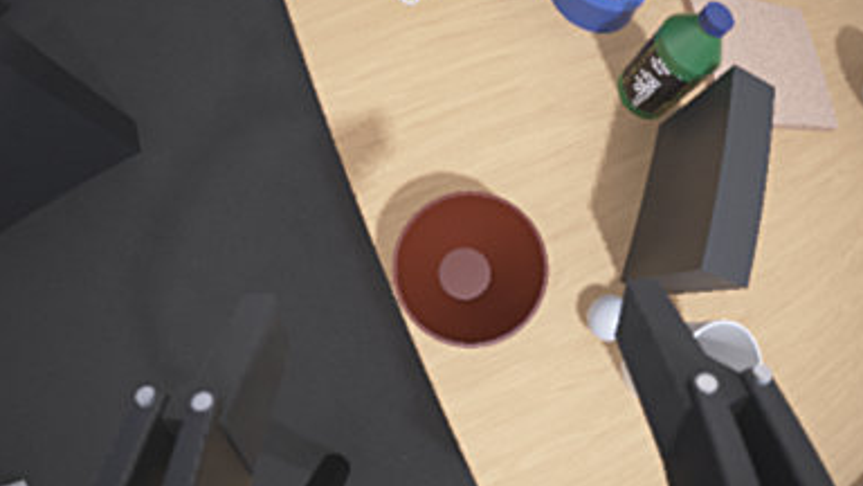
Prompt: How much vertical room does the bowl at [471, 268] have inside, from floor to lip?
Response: Approx. 6.0 cm.

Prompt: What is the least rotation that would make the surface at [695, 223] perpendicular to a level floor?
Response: Approx. 0°.

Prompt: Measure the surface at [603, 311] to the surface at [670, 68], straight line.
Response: Approx. 22.8 cm.

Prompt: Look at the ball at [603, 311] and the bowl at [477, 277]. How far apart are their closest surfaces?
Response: Approx. 6.7 cm.

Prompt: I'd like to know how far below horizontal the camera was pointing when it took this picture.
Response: Approx. 83°.

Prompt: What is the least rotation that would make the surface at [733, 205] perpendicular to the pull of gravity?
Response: Approx. 0°.

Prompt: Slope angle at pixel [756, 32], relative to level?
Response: Approx. 0°.

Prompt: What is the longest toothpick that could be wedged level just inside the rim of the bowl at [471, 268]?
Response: Approx. 12.1 cm.

